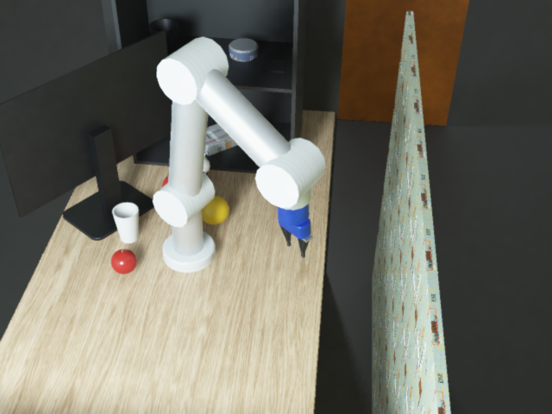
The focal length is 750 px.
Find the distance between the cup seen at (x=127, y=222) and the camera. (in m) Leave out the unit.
1.97
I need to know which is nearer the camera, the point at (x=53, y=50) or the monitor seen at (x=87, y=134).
monitor seen at (x=87, y=134)
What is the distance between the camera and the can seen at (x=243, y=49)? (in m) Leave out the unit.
2.17
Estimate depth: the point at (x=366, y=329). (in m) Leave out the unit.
2.82
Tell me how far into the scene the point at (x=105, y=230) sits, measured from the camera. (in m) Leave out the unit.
2.05
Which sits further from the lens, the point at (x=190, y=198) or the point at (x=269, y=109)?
point at (x=269, y=109)
